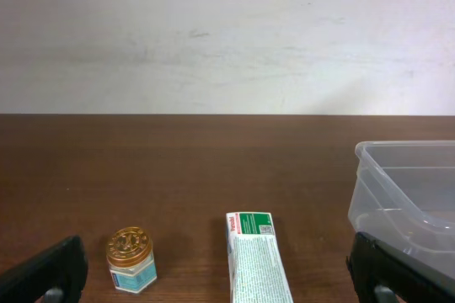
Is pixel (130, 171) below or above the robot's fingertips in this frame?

above

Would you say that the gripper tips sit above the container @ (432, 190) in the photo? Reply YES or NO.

NO

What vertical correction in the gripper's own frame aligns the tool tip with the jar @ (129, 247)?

111 mm down

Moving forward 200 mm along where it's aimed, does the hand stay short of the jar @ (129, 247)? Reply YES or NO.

NO

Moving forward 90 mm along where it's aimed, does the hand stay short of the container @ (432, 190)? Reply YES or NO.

YES

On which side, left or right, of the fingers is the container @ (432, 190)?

right

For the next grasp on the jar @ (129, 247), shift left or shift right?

left

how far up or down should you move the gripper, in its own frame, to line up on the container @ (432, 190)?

118 mm down

